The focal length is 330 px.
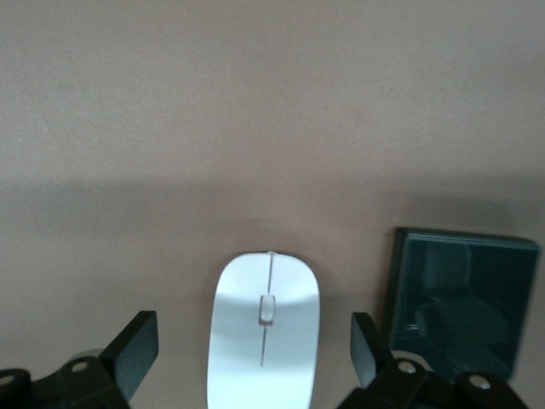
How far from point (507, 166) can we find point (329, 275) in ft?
0.373

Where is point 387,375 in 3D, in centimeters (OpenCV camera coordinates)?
(3.5, 5.2, 10.3)

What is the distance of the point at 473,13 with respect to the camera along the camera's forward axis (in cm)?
16.7

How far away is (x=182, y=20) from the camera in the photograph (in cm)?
16.9

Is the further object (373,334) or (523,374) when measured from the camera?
(523,374)

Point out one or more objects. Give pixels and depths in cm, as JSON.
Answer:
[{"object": "glossy white oval mouse", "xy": [265, 335], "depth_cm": 16.8}]

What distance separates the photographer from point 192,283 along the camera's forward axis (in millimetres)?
190

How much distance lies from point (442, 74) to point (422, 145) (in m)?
0.037

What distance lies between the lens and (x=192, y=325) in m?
0.193

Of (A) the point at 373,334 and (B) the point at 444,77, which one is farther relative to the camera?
(B) the point at 444,77

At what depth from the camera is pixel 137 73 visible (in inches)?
6.83

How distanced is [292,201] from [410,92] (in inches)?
3.32

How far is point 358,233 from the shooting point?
0.602ft

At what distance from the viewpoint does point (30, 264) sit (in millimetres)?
190

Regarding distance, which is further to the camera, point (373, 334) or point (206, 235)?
point (206, 235)

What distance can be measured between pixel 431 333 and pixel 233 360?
0.105 m

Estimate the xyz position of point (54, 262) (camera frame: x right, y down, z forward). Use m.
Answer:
(-0.127, 0.031, 0.189)

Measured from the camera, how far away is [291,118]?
0.576 ft
